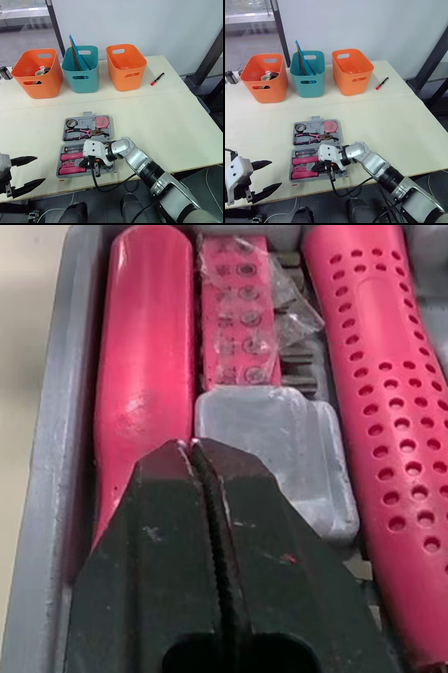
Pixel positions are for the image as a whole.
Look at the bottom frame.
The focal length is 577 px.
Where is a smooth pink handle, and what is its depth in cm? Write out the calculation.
Position in the image: (142, 381)
Opposite edges: (97, 382), (194, 388)
Span in pixels = sqrt((194 - 97)^2 + (388 - 382)^2) = 97 px
Real span: about 2.2 cm
Depth = focal length * real span / span in pixels = 577 * 2.2 / 97 = 13.1 cm
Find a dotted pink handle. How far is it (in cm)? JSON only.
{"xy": [388, 442], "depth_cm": 10.6}
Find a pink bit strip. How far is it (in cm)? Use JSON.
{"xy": [244, 339], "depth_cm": 12.3}
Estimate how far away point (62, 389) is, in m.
0.123
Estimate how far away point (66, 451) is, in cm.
11.5
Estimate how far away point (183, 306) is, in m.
0.132
